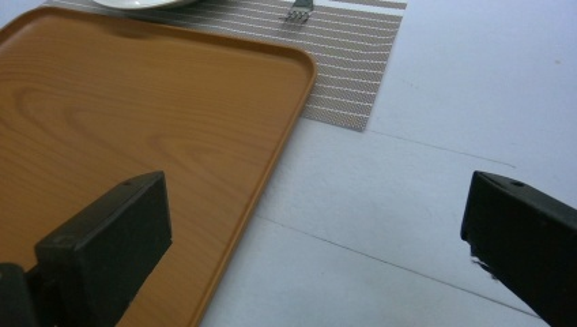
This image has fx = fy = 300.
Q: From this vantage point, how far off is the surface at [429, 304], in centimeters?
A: About 16.2 centimeters from the camera.
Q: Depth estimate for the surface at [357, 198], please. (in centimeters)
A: It's roughly 19.9 centimeters from the lens.
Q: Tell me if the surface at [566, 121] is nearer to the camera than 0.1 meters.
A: No.
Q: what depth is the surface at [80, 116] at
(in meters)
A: 0.265 meters from the camera.
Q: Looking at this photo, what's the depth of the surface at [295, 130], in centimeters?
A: Estimated at 23.3 centimeters.
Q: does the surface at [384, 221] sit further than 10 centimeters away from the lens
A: Yes.
